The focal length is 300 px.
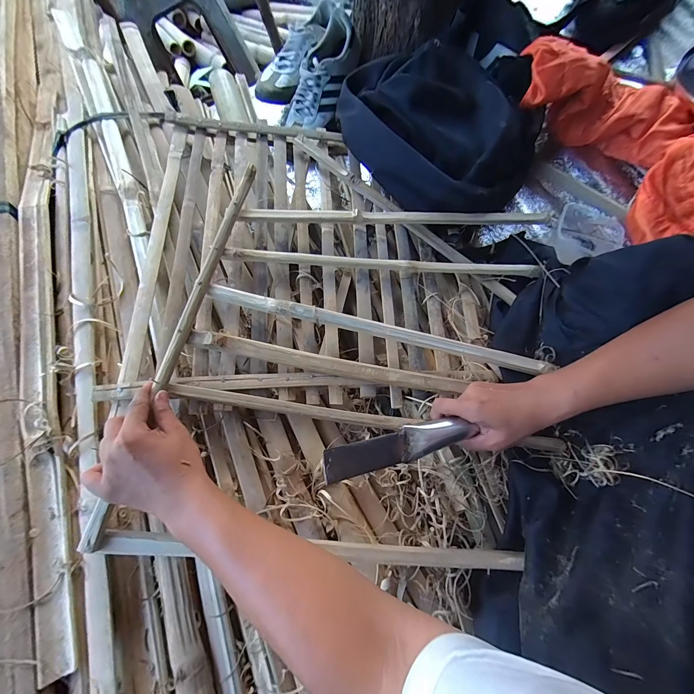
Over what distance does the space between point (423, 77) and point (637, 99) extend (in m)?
0.42

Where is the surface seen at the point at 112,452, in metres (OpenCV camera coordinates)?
(-0.223, 0.101, 0.288)

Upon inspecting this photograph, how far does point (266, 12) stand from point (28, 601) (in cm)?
191.0

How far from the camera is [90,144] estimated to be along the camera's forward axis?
1.683 ft

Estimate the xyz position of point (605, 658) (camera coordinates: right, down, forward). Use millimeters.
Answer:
(235, 283, 275)

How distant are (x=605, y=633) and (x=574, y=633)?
0.03m

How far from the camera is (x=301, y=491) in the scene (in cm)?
37.5

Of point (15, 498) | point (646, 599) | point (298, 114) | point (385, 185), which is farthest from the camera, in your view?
point (298, 114)

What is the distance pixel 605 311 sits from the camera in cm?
37.3

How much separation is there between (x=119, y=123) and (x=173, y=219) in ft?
0.79

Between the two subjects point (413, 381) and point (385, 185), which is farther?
point (385, 185)

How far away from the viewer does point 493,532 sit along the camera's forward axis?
0.39 m

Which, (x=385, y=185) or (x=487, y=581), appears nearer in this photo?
(x=487, y=581)

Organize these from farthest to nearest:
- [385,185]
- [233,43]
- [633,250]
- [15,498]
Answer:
1. [233,43]
2. [385,185]
3. [633,250]
4. [15,498]

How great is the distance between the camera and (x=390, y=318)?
0.46 metres

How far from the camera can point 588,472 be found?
1.144ft

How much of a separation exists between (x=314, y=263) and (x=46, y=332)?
362 millimetres

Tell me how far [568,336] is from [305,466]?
386 millimetres

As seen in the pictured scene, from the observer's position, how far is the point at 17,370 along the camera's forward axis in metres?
0.37

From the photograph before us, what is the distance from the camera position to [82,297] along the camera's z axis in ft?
1.34

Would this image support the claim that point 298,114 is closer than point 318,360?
No

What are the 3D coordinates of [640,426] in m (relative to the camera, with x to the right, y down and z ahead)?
(0.345, 0.093, 0.356)

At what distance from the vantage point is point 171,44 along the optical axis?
1810mm
